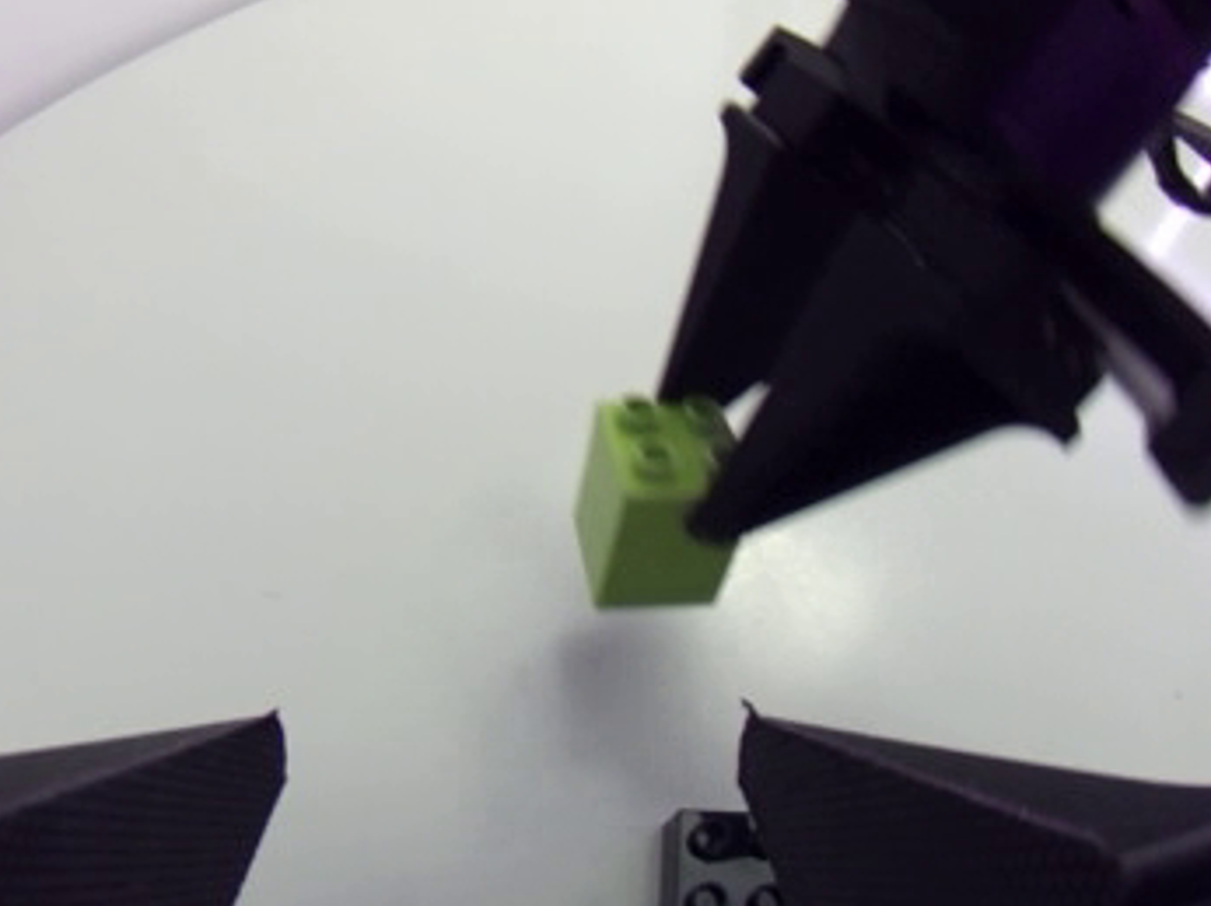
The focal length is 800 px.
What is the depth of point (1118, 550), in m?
0.25
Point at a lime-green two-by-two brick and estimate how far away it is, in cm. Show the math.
Location: (663, 446)
Edge pixels: (654, 404), (654, 603)
Span in pixels = 603 - 404 = 199 px
Actual span ≈ 4.6 cm
Depth = focal length * actual span / span in pixels = 800 * 4.6 / 199 = 18.5 cm
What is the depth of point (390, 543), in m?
0.24
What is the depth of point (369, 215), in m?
0.34
